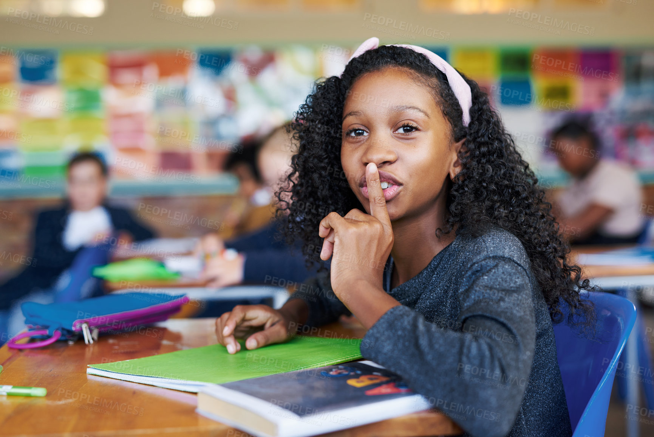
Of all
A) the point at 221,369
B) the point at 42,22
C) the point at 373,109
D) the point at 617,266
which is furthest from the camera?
the point at 42,22

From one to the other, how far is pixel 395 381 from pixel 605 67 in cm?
491

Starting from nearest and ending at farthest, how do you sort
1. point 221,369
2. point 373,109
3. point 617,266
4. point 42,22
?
point 221,369
point 373,109
point 617,266
point 42,22

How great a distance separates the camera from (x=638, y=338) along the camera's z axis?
2.72 metres

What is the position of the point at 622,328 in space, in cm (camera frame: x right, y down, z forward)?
(54, 20, 107)

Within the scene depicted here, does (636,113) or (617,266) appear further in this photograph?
(636,113)

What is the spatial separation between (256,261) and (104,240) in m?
1.38

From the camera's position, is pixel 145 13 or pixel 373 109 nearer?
pixel 373 109

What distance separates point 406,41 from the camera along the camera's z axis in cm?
468

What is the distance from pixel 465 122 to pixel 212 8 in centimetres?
388

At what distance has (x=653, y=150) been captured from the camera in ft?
16.3

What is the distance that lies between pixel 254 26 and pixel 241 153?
102 cm

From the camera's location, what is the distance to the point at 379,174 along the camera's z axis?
1139mm

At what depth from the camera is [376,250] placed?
40.1 inches

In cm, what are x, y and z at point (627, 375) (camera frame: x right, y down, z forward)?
(126, 66, 246)

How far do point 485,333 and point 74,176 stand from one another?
3430 millimetres

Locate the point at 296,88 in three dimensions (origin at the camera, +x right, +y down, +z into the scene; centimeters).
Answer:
(-25, -107, 481)

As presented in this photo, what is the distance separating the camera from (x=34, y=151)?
4.61m

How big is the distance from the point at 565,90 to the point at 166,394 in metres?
4.80

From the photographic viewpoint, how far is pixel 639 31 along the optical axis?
489 centimetres

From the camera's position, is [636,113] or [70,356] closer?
[70,356]

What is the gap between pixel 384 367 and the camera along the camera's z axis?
2.82ft

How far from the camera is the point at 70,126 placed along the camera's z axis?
4.65 metres
